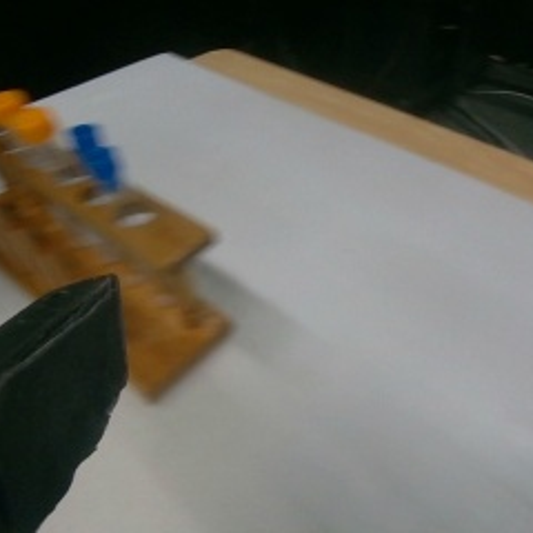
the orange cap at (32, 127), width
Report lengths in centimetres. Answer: 2.3 centimetres.
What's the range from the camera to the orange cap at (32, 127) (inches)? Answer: 9.9 inches.
